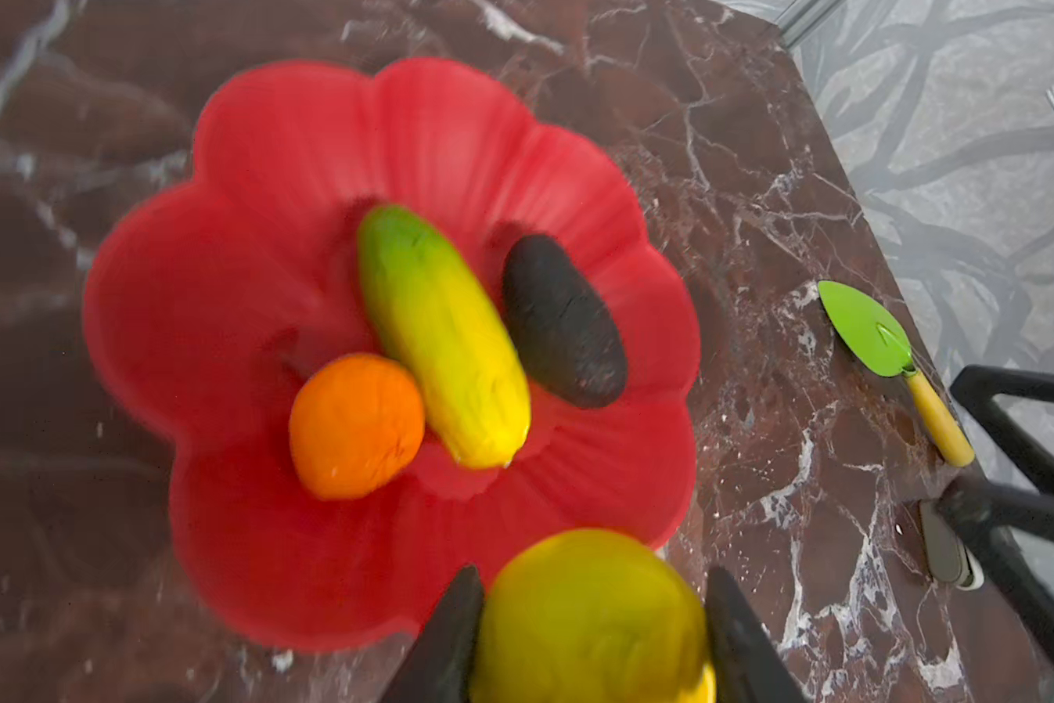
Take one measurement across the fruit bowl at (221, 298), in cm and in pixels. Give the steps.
Physical size: about 23.4 cm
Edge pixels: (137, 419), (648, 241)
Apparent size = sqrt((648 - 137)^2 + (419 - 241)^2) = 541 px
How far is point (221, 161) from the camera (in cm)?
19.5
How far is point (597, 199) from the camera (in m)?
0.314
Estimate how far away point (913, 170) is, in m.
0.629
